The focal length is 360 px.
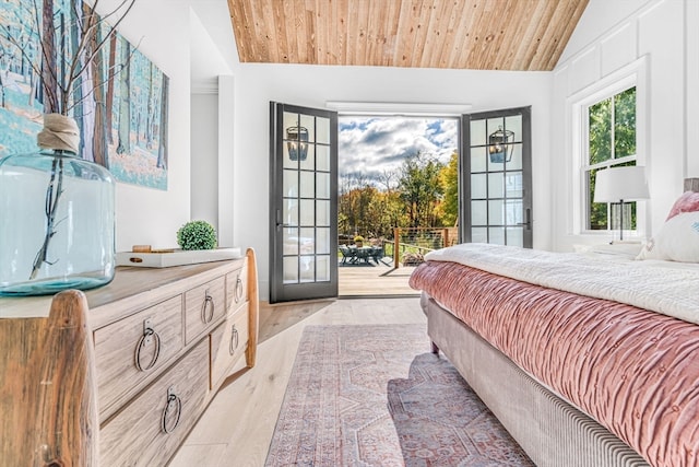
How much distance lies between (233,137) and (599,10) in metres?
4.01

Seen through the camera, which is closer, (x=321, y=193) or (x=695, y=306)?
(x=695, y=306)

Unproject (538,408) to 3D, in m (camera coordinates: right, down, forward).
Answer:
(0.56, 0.52, 1.08)

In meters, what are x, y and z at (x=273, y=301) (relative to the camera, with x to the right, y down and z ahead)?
(-0.84, 0.75, 4.05)

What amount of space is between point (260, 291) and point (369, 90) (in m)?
2.69

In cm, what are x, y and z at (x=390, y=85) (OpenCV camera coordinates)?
(49, -176, 435)

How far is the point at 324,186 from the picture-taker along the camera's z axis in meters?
4.36

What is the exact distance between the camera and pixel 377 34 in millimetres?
4000

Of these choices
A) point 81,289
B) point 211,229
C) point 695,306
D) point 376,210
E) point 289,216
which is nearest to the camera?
point 695,306

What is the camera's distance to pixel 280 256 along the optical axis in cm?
410

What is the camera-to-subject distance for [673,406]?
571mm

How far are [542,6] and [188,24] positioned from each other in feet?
11.6

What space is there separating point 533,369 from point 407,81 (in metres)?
4.01

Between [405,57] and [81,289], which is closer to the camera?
[81,289]

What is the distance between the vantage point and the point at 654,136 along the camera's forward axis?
3.03m

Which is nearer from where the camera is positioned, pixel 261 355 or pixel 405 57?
pixel 261 355

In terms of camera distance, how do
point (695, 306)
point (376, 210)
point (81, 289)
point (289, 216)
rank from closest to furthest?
point (695, 306)
point (81, 289)
point (289, 216)
point (376, 210)

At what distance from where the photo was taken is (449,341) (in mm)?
1916

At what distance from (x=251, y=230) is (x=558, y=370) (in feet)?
12.2

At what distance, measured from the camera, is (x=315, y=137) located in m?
4.26

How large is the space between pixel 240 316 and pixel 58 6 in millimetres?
1553

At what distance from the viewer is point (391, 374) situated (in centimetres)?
209

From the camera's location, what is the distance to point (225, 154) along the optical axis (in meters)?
4.09
